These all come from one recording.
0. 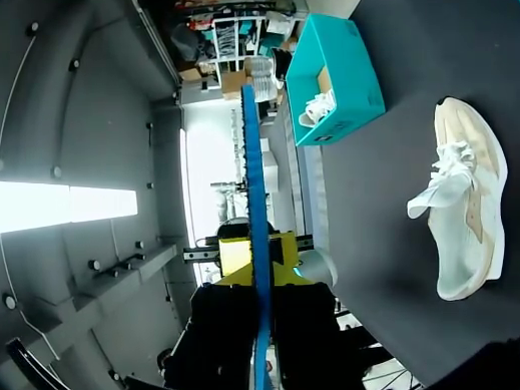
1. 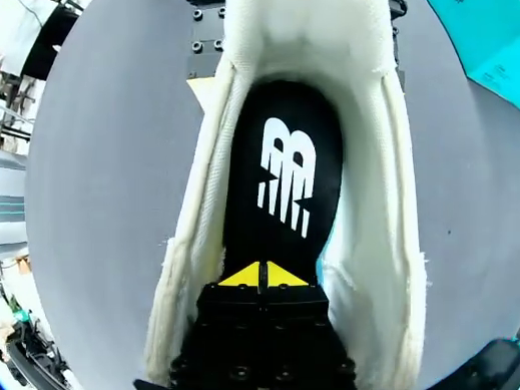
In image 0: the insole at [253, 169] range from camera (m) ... 0.08
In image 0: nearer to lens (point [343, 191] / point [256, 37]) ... point [343, 191]
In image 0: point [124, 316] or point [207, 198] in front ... point [124, 316]
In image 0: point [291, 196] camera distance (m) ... 1.60
